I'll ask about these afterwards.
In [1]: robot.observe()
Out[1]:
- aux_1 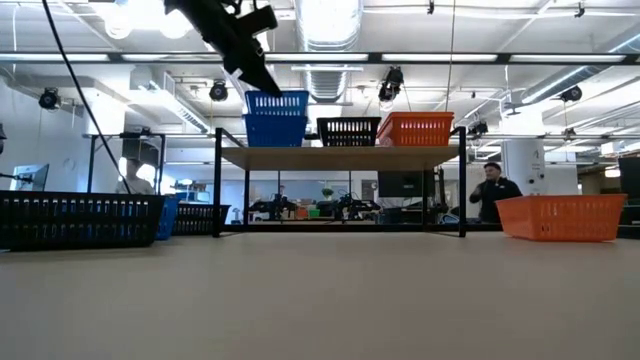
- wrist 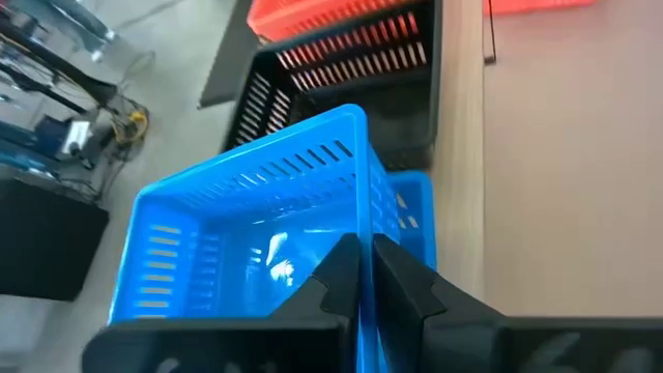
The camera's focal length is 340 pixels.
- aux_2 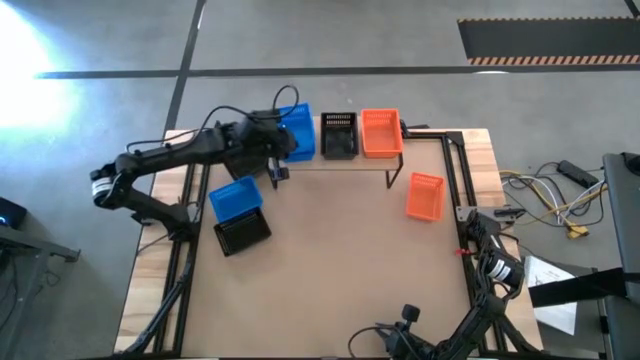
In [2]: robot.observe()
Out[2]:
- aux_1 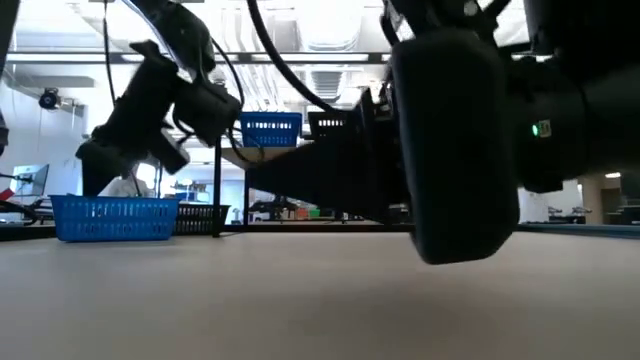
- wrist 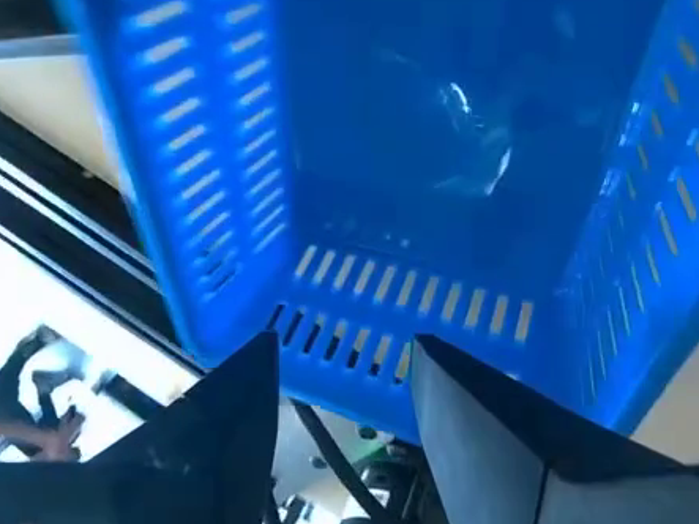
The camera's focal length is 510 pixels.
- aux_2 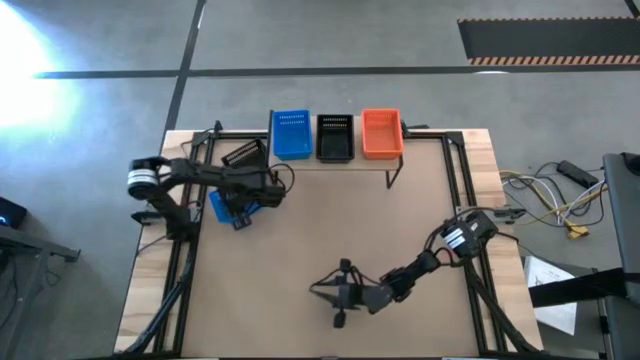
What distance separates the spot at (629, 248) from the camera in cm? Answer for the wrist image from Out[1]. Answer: 28.3 centimetres
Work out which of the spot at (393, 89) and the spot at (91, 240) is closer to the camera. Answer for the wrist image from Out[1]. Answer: The spot at (393, 89)
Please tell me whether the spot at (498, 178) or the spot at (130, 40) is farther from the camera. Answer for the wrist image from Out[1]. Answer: The spot at (130, 40)
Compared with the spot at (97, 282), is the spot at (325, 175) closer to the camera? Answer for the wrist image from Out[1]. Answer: Yes
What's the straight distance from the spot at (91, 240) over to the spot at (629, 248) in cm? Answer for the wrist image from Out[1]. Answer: 266.2 centimetres
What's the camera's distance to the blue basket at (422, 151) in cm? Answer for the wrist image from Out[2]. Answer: 17.3 centimetres
